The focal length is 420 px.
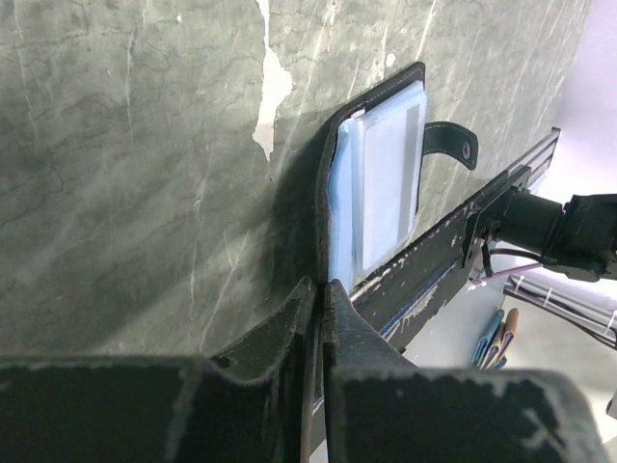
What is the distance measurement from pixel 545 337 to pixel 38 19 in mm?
1028

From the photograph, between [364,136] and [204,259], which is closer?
[204,259]

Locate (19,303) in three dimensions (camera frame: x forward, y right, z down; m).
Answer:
(0.113, -0.075, 0.019)

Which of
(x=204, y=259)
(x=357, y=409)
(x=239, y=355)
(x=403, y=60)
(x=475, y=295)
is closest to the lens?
(x=357, y=409)

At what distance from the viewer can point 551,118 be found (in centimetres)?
57.7

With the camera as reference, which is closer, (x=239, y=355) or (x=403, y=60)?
(x=239, y=355)

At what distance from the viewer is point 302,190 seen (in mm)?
187

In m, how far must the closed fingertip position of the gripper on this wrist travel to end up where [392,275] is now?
0.168

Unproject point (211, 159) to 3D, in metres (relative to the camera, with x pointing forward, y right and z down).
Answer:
(0.143, -0.032, -0.024)

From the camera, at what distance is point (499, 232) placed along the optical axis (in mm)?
461

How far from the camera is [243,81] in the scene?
14.1cm

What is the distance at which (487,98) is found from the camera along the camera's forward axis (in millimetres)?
334

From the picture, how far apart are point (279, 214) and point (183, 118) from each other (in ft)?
0.208

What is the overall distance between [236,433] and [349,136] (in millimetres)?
156

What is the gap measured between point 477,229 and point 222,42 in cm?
35.8

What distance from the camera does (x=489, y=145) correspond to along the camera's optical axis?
382 mm

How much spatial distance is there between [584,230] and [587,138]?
32.7 cm

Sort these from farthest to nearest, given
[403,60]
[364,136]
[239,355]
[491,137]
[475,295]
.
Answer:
[475,295], [491,137], [403,60], [364,136], [239,355]

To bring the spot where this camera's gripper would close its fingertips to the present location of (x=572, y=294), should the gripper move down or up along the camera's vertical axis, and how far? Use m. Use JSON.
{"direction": "down", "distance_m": 0.102}

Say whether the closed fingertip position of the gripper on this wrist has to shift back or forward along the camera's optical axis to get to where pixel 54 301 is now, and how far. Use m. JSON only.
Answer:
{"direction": "back", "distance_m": 0.030}

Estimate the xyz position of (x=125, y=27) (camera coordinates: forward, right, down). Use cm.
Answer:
(10.8, -4.6, -5.1)

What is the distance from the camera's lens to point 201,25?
0.123 meters

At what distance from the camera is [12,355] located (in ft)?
0.380

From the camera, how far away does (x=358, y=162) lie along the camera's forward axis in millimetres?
195

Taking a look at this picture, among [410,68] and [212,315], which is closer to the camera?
[212,315]

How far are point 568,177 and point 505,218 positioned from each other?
32.2 centimetres

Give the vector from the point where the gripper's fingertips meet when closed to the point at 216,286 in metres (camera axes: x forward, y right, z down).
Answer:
(0.018, -0.041, 0.003)
